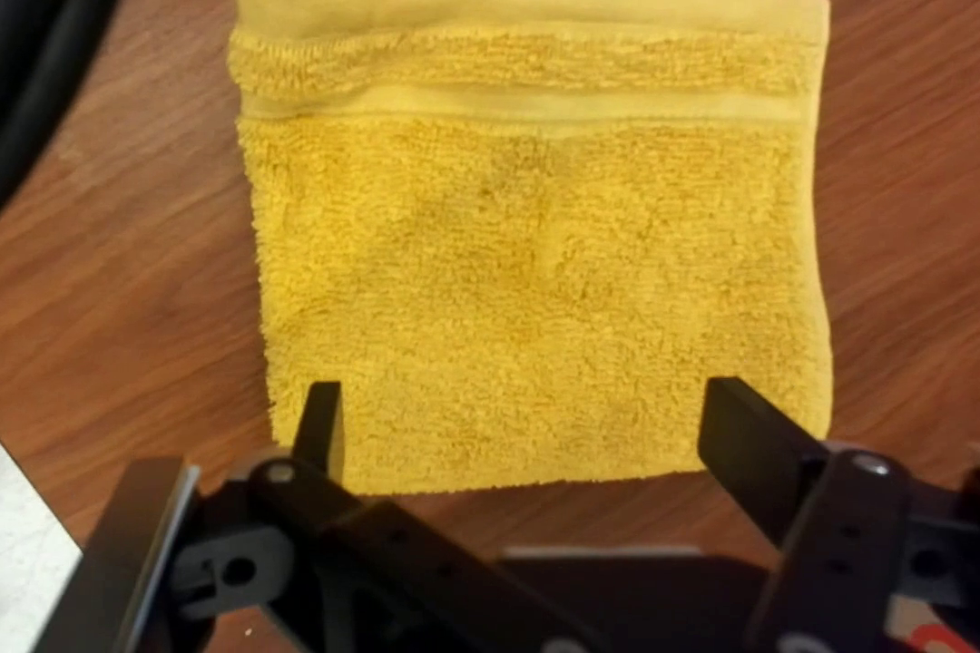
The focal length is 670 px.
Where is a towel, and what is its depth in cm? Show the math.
Pixel: (529, 161)
Edge pixels: (257, 247), (813, 242)
Span in the image = sqrt((813 - 257)**2 + (247 - 242)**2) = 556 px
True span ~ 19.7 cm
Depth = focal length * true span / span in the image = 670 * 19.7 / 556 = 23.7 cm
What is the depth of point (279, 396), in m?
0.23
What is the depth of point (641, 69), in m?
0.22
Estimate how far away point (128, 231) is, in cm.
23.2
